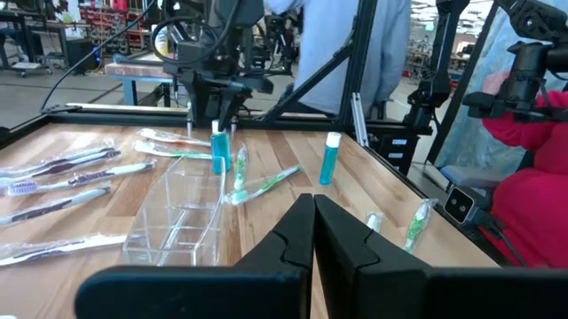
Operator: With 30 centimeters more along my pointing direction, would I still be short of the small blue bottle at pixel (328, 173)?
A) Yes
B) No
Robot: A) Yes
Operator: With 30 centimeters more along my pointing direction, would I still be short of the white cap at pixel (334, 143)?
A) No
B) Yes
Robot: B) Yes
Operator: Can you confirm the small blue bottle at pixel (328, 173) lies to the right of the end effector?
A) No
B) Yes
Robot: B) Yes
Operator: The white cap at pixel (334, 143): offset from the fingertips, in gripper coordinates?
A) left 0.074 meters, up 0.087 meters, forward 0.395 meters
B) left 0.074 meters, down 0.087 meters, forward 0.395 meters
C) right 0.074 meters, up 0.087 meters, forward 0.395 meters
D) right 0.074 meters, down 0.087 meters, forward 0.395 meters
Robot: D) right 0.074 meters, down 0.087 meters, forward 0.395 meters
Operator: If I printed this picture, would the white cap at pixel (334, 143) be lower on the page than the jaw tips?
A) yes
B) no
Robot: B) no
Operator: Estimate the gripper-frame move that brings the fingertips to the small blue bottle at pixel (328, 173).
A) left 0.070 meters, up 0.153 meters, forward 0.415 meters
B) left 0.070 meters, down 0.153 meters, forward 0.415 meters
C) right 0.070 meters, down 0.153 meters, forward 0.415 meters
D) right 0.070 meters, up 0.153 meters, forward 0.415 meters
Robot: C) right 0.070 meters, down 0.153 meters, forward 0.415 meters
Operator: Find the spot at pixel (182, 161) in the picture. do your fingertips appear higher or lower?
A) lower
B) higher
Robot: A) lower
